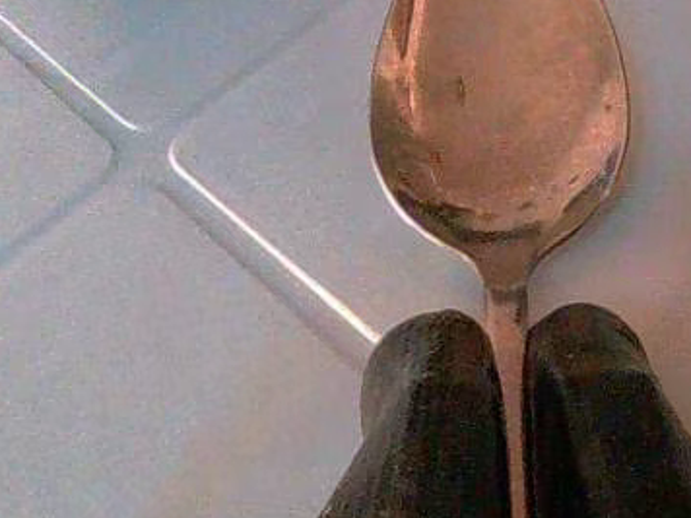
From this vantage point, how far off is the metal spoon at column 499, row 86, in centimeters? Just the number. 12.4
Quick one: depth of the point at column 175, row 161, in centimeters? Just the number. 15.5
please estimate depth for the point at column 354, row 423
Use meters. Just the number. 0.107
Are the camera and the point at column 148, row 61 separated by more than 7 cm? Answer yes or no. Yes
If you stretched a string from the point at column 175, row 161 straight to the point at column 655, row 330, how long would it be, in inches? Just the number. 3.7
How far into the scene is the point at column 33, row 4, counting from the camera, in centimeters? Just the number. 22.4
